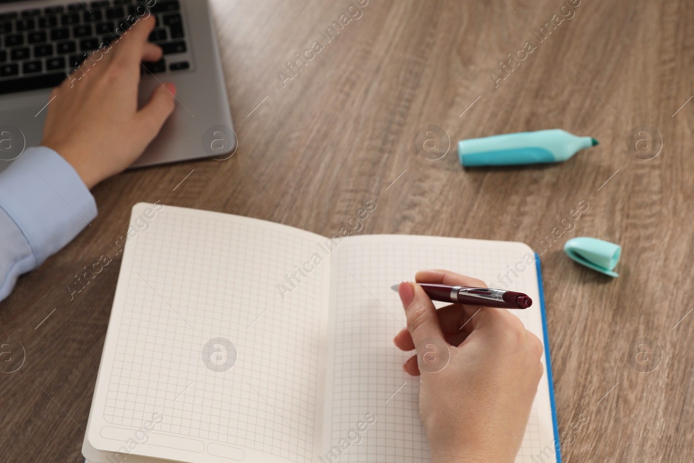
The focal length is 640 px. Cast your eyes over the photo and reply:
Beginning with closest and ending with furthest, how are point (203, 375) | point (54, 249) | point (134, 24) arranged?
1. point (203, 375)
2. point (54, 249)
3. point (134, 24)

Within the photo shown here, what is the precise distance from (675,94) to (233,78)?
2.26ft

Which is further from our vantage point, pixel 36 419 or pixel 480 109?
pixel 480 109

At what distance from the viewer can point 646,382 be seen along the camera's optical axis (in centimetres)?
77

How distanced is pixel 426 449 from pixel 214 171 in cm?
47

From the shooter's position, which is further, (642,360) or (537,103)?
(537,103)

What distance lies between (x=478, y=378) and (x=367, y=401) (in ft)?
0.41

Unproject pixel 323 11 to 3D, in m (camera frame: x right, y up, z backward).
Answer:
(-0.04, 0.37, -1.09)

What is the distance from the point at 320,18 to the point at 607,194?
0.54 metres

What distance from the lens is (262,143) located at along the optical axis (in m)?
0.95

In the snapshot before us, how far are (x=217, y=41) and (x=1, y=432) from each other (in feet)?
2.19

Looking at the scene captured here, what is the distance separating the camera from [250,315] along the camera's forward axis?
75cm

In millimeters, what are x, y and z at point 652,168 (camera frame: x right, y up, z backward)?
(439, 90, -942)

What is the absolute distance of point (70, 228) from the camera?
2.71ft

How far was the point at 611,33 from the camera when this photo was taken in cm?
108

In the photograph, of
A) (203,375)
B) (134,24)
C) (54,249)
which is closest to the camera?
(203,375)

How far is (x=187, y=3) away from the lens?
101cm

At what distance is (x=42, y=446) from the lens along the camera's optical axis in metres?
0.69

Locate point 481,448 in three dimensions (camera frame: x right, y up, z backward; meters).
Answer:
(0.14, -0.22, -0.66)

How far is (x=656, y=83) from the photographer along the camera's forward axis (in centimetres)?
103

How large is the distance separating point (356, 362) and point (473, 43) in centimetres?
59

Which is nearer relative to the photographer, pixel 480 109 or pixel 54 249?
pixel 54 249

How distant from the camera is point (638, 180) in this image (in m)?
0.93
